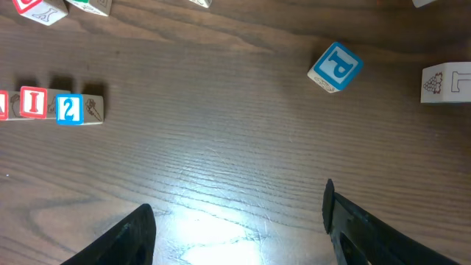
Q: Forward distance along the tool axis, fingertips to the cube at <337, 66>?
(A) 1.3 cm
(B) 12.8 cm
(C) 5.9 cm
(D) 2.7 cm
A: B
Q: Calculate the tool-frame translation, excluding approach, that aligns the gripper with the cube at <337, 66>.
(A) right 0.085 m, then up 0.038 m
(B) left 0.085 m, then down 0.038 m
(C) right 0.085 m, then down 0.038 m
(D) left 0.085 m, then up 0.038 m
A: A
